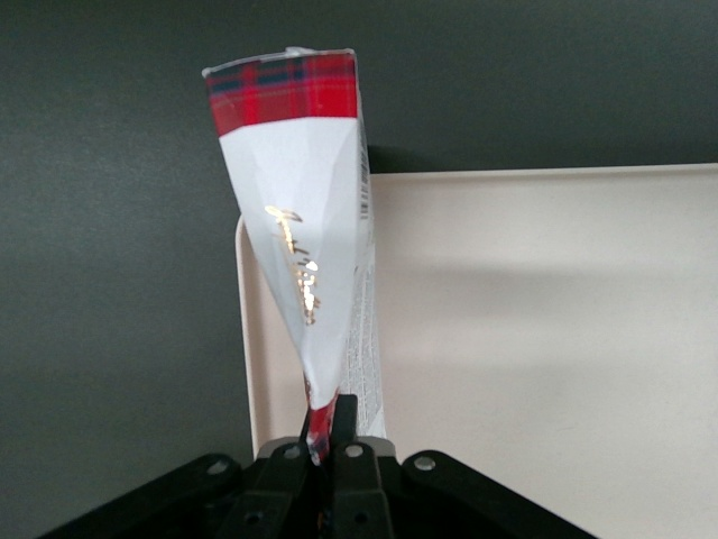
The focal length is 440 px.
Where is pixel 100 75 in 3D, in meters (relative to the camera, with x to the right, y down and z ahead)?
(-0.137, -0.104, 0.226)

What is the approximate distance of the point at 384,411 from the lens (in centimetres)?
26.3

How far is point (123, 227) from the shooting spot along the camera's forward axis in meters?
0.24

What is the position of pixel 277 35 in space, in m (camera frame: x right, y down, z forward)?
(-0.045, -0.129, 0.233)

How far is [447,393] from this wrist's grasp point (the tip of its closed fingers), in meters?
0.12

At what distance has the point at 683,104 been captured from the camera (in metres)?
0.26

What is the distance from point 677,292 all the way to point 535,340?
0.319 ft

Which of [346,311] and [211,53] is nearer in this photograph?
[346,311]

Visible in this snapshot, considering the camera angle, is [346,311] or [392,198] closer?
[346,311]

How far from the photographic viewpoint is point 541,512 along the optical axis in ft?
0.30

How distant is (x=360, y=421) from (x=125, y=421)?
0.17m

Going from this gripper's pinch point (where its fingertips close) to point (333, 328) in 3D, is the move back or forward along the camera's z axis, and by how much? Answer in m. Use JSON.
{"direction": "back", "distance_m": 0.033}

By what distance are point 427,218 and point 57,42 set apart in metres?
0.21

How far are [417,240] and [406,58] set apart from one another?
0.332 feet

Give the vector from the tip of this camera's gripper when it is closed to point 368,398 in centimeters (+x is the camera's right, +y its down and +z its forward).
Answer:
(1.5, -0.1, 1.8)

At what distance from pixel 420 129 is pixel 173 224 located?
147 millimetres

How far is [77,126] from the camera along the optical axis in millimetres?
228

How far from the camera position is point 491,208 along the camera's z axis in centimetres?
25.5

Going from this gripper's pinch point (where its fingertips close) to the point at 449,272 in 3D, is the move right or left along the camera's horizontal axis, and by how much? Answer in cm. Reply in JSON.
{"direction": "right", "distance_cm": 6.4}

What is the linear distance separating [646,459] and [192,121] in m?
0.35

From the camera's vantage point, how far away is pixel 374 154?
24.5cm

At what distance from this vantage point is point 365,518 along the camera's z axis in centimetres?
8.5

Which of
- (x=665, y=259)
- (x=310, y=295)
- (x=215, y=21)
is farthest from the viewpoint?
(x=665, y=259)

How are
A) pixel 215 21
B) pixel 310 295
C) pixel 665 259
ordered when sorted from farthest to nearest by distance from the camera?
pixel 665 259, pixel 215 21, pixel 310 295

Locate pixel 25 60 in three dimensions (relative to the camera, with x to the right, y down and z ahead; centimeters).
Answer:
(-17.2, -11.0, 22.2)

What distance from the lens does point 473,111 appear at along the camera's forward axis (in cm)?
24.8

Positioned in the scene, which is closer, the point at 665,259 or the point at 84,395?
the point at 84,395
